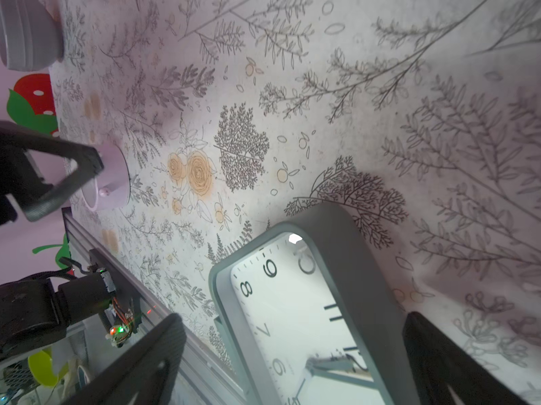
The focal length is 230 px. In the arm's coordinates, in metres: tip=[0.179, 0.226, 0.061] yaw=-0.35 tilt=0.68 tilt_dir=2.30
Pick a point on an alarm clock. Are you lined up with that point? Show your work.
Alarm clock: at (311, 308)
Where the gripper would land if it went straight down: (347, 275)
Gap right in the picture ≈ -0.019 m
Gap up in the picture ≈ -0.023 m
Picture right, in the arm's axes = (cos(yaw), sin(yaw)) = (cos(-0.35), sin(-0.35)) = (0.939, -0.343)
Picture up, in the arm's axes = (-sin(yaw), cos(yaw)) = (0.343, 0.939)
Move = gap right × picture right + gap up × picture up = -0.019 × (0.939, -0.343) + (-0.023) × (0.343, 0.939) = (-0.026, -0.015) m
New position = tip + move = (0.179, 0.226) + (-0.026, -0.015) = (0.153, 0.211) m
Length of the move = √((-0.026)² + (-0.015)²) = 0.030 m
Lined up (within 0.02 m)? 0.030 ≥ 0.02, so no
